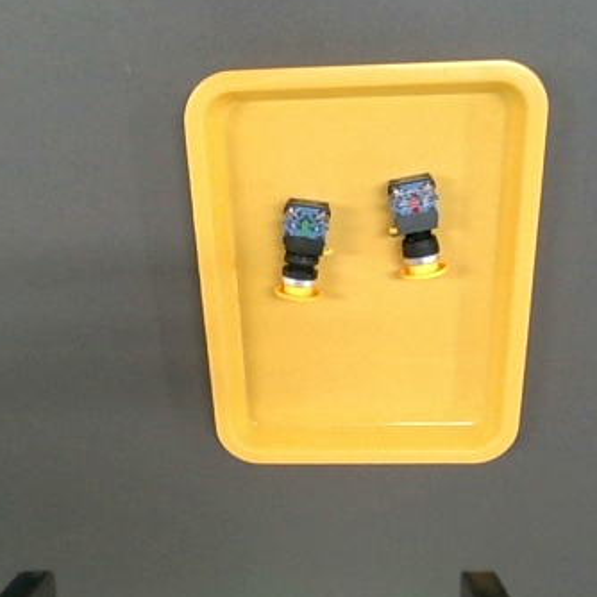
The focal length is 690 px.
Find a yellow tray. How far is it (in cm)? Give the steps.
Position in the image: (390, 369)
Endpoints: (366, 67), (366, 462)
Span in the image = 462 - 67 = 395 px
Physical span ~ 33.0 cm
Depth = focal length * physical span / span in the image = 690 * 33.0 / 395 = 57.6 cm
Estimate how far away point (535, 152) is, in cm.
50.7
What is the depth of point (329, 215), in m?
0.547
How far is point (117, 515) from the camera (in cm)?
70.4
